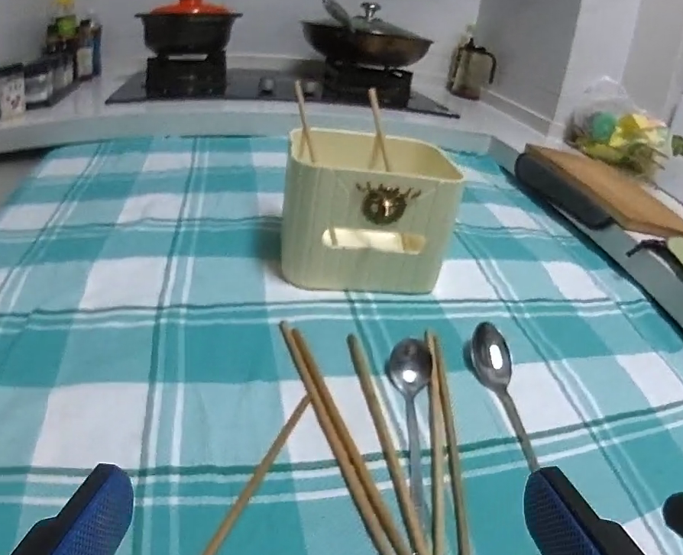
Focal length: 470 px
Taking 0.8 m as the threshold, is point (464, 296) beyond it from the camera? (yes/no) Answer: No.
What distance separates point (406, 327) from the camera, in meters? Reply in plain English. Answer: It's about 0.420 m away.
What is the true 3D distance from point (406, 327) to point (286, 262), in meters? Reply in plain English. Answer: Just about 0.130 m.
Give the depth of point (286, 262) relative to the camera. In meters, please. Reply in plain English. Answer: Somewhere near 0.449 m.
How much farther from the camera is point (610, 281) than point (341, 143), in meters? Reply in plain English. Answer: Estimated 0.076 m.
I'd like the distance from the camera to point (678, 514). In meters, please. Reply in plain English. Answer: Its depth is about 0.144 m.
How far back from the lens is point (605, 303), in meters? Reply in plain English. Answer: About 0.520 m from the camera.
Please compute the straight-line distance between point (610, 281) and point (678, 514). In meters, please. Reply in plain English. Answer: Best guess: 0.496 m.
